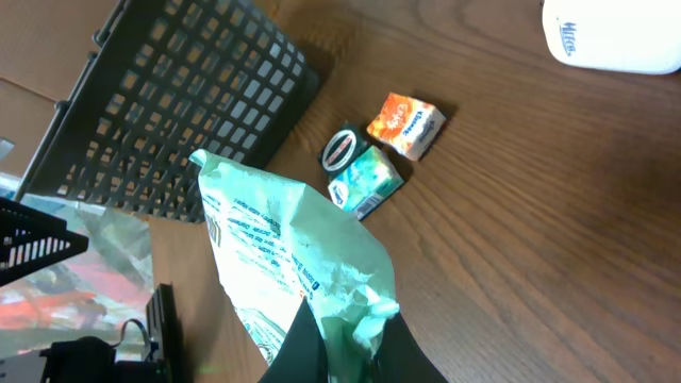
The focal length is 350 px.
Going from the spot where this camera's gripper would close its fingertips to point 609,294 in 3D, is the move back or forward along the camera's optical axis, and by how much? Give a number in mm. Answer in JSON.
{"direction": "forward", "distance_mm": 116}

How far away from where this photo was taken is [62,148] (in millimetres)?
408

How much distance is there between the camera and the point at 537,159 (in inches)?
10.73

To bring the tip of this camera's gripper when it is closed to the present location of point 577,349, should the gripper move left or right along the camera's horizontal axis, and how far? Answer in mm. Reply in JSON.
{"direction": "right", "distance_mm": 149}

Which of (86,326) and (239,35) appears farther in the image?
(86,326)

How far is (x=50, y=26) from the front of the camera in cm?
66.4

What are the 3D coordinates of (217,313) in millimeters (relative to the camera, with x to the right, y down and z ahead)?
(-180, 186, 517)

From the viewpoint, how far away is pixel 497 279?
260mm

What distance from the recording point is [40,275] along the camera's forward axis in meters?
0.92

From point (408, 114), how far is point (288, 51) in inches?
9.53

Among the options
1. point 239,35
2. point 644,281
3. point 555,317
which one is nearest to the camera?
point 644,281

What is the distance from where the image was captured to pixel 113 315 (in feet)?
3.40

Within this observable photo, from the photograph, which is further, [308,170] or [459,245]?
[308,170]

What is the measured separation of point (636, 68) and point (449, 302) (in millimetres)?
217

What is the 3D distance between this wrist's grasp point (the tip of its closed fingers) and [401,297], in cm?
23.2

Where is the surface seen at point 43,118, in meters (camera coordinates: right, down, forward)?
(-0.620, -0.150, 0.720)

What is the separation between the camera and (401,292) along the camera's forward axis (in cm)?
31.3

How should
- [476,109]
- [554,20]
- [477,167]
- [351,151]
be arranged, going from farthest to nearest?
[351,151] → [476,109] → [477,167] → [554,20]

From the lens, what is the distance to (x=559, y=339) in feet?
0.72

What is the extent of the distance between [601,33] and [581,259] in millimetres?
155

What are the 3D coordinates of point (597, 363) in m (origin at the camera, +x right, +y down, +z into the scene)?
(0.154, 0.103, 0.203)

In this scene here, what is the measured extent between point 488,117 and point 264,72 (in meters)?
0.32

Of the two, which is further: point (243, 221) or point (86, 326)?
point (86, 326)

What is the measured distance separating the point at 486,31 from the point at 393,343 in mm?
384

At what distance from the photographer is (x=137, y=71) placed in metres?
0.41

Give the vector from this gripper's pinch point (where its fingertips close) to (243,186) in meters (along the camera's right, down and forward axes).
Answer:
(-0.030, -0.036, 0.015)

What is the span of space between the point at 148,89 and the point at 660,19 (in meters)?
0.48
